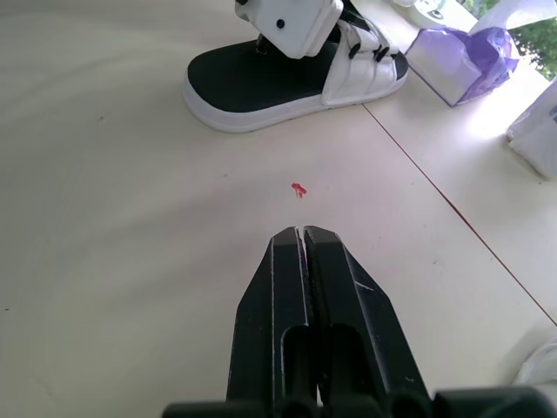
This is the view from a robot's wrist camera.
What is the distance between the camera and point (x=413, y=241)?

Its depth is about 10.7 in.

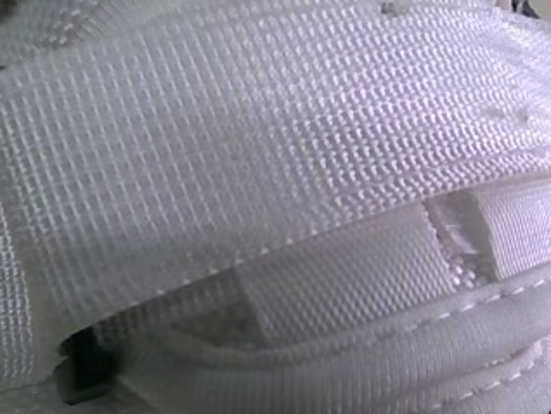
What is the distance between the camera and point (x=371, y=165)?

Its depth is about 2.5 in.

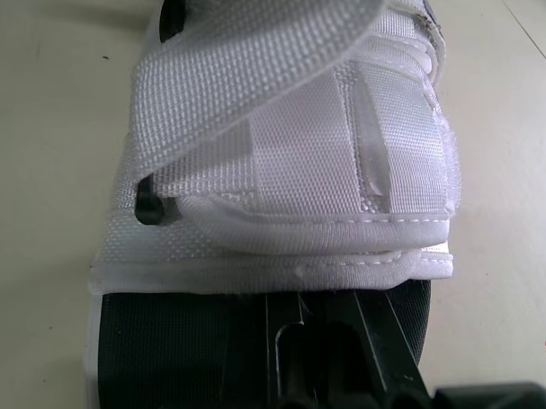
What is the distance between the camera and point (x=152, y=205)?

Its depth is about 2.8 in.

